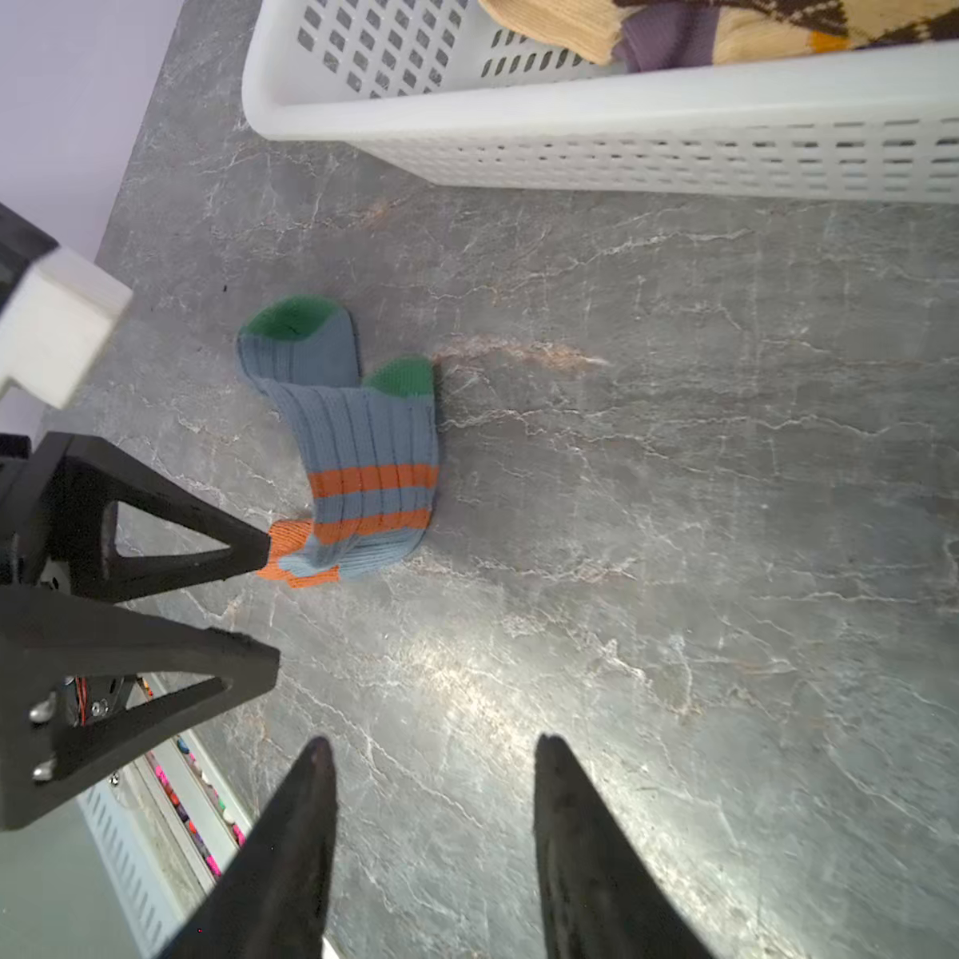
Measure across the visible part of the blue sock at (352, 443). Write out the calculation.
True size ≈ 15.9 cm
Opposite edges: (323, 298), (378, 570)
Apparent size = √((378 − 323)² + (570 − 298)²) = 278 px
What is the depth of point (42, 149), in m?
0.558
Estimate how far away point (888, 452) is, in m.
0.175
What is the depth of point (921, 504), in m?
0.169
